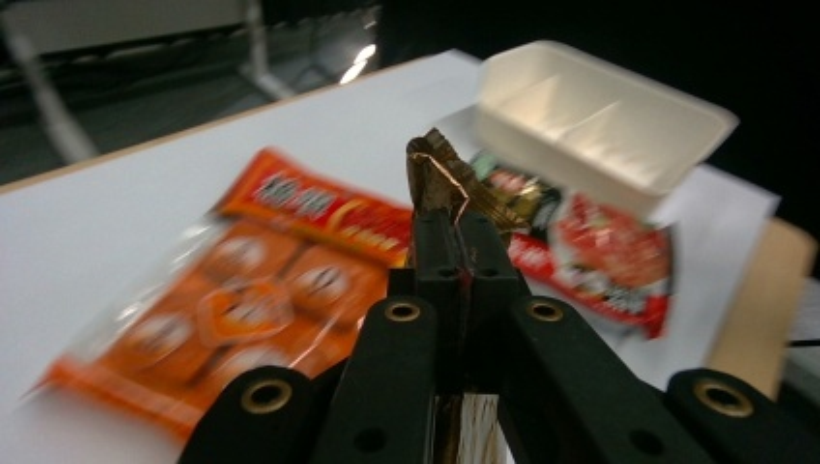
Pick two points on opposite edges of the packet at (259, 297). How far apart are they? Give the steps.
Actual span ≈ 24.3 cm
Edges: (142, 417), (363, 192)
Span in the image = √((363 − 142)² + (417 − 192)²) = 315 px
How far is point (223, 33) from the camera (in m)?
2.037
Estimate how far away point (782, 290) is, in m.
0.412
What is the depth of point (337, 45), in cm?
222.4
